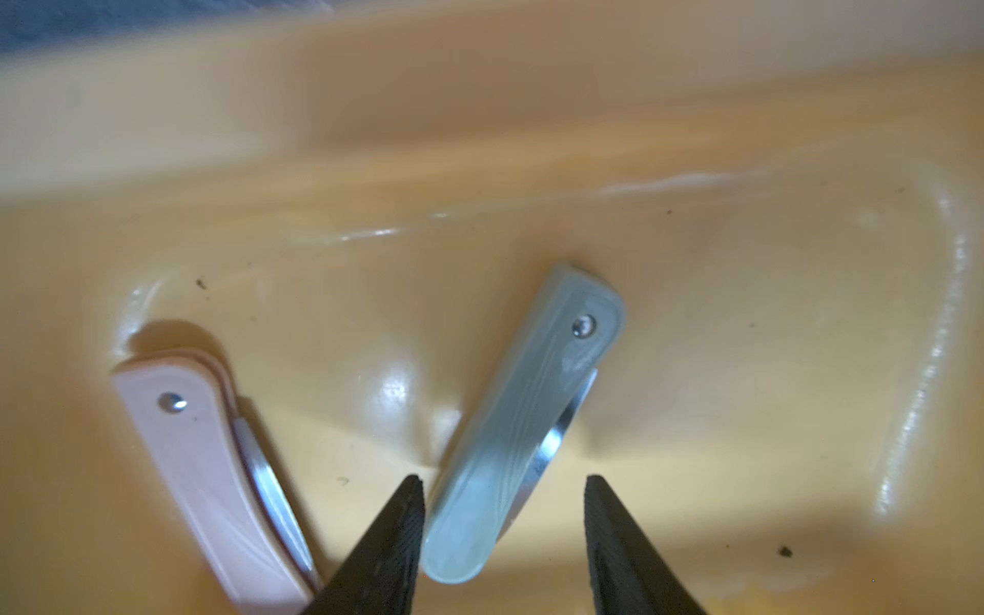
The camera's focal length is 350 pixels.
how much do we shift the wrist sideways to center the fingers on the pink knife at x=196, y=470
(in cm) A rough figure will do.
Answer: 9 centimeters left
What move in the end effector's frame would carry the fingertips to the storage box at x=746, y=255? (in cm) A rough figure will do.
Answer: 7 centimeters right, 6 centimeters up, 3 centimeters forward
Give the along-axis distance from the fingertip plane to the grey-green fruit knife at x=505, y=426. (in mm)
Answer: 7 millimeters
